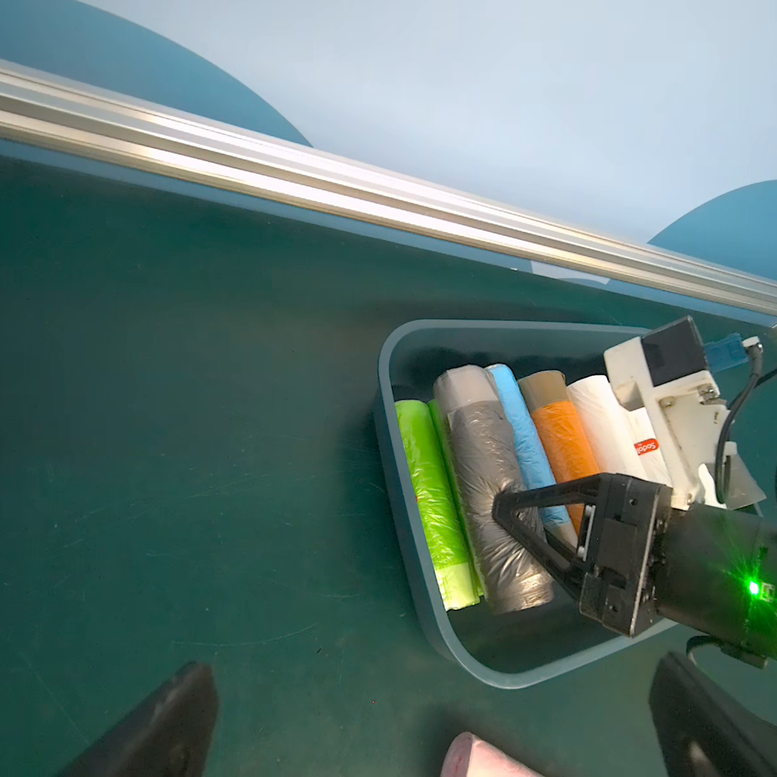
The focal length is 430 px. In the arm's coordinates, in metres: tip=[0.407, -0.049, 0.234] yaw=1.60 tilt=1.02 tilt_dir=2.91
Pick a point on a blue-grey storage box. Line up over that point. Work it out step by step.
Blue-grey storage box: pixel (526, 344)
Spot straight below the gripper: (295, 673)
Offset right in the picture ≈ 0.165 m
Offset up in the picture ≈ 0.247 m
Picture right, in the arm's axes = (cos(yaw), sin(yaw)) = (cos(1.60), sin(1.60)) = (-0.029, 1.000)
Picture up, in the arm's axes = (-sin(yaw), cos(yaw)) = (-1.000, -0.029)
Move = offset right × picture right + offset up × picture up = 0.165 × (-0.029, 1.000) + 0.247 × (-1.000, -0.029) = (-0.252, 0.158) m
New position = tip + move = (0.407, -0.049) + (-0.252, 0.158) = (0.155, 0.109) m
Distance to move = √((-0.252)² + 0.158²) = 0.297 m
Lined up already (within 0.02 m)? 0.297 ≥ 0.02, so no
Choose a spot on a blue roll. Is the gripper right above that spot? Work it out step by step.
Blue roll: pixel (535, 465)
Spot straight below the gripper: (295, 673)
Offset right in the picture ≈ 0.134 m
Offset up in the picture ≈ 0.117 m
Picture right, in the arm's axes = (cos(yaw), sin(yaw)) = (cos(1.60), sin(1.60)) = (-0.029, 1.000)
Picture up, in the arm's axes = (-sin(yaw), cos(yaw)) = (-1.000, -0.029)
Move = offset right × picture right + offset up × picture up = 0.134 × (-0.029, 1.000) + 0.117 × (-1.000, -0.029) = (-0.121, 0.131) m
New position = tip + move = (0.407, -0.049) + (-0.121, 0.131) = (0.286, 0.082) m
Distance to move = √((-0.121)² + 0.131²) = 0.178 m
Lined up (within 0.02 m)? 0.178 ≥ 0.02, so no
